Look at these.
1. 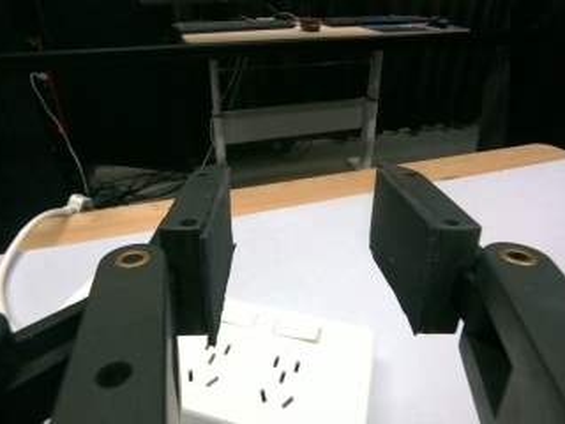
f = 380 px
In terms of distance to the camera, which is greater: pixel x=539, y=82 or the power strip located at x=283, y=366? pixel x=539, y=82
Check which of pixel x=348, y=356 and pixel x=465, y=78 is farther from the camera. pixel x=465, y=78
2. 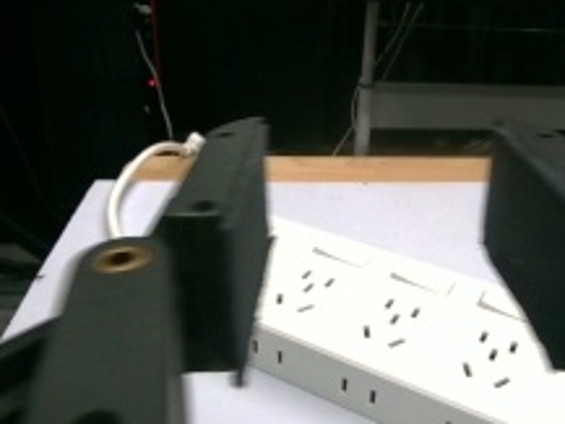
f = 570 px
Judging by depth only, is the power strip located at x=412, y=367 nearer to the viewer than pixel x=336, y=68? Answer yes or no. yes
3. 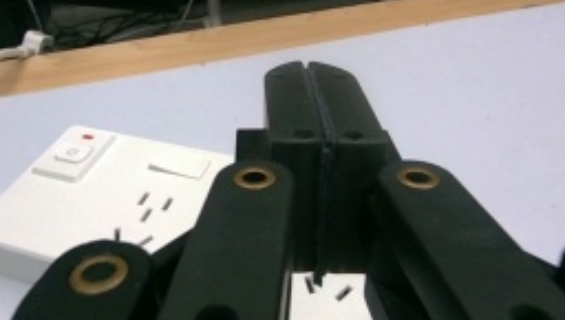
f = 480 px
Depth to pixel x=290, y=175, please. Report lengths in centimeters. 7.6 centimetres
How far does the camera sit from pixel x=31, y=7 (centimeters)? 157.4 centimetres
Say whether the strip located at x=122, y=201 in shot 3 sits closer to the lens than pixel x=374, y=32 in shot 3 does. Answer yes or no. yes
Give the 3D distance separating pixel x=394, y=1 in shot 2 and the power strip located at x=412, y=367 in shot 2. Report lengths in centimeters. 104.7 centimetres
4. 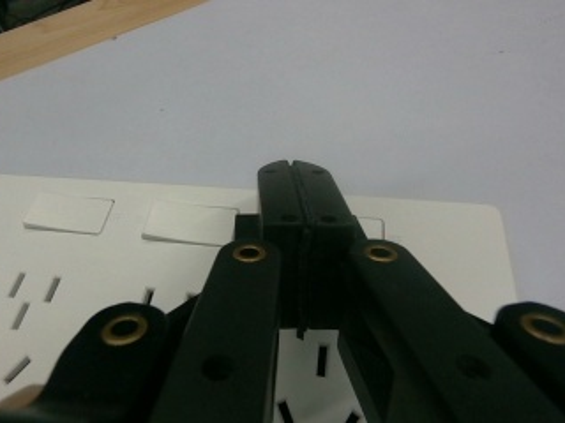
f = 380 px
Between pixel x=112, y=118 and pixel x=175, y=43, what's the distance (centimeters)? 6.2 centimetres
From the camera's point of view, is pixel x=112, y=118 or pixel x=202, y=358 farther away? pixel x=112, y=118
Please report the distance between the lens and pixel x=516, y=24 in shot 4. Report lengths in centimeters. 19.3 centimetres
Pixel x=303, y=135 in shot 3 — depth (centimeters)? 8.3 centimetres
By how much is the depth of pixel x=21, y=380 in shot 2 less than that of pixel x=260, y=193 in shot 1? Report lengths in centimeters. 41.4 centimetres
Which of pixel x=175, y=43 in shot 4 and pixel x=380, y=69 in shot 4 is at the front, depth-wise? pixel x=380, y=69 in shot 4
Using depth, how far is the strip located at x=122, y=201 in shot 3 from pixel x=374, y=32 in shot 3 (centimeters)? 29.4 centimetres
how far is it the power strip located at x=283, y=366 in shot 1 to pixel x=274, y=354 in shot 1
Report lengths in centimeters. 1.0 centimetres
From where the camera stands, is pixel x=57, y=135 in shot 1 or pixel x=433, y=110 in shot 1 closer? pixel x=57, y=135 in shot 1
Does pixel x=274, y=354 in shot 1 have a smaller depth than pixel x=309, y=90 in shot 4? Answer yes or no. no
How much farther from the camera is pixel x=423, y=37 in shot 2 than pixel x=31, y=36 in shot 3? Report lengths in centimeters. 156.4 centimetres
